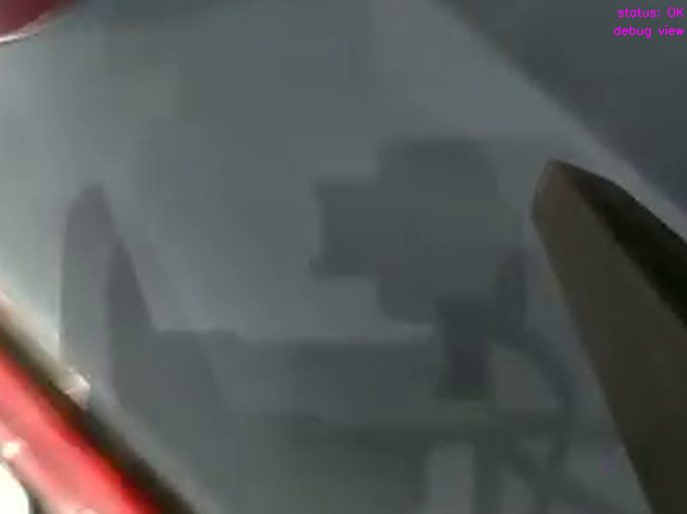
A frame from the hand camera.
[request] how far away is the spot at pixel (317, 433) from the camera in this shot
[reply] 20.5 centimeters.
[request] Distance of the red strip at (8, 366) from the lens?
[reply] 19.0 centimeters.
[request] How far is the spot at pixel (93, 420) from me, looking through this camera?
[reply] 19.2 centimeters.
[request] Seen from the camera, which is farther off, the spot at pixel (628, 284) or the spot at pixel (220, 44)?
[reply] The spot at pixel (220, 44).
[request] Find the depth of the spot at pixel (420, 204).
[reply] 22.1 centimeters.
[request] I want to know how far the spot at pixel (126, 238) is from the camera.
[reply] 20.1 centimeters.
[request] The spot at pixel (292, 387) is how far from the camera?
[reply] 20.5 centimeters.
